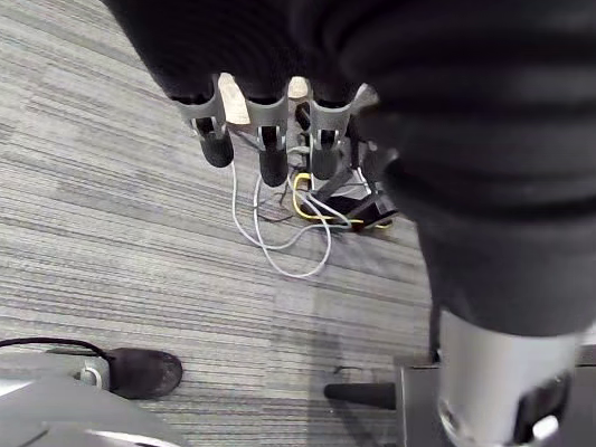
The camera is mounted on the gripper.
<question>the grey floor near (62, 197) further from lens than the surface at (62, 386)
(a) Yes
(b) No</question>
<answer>a</answer>
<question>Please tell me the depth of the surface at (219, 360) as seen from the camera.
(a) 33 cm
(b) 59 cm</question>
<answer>b</answer>
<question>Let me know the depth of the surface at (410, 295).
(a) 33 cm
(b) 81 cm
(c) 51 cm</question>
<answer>b</answer>
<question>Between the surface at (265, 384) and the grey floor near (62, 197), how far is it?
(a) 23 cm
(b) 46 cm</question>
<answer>b</answer>
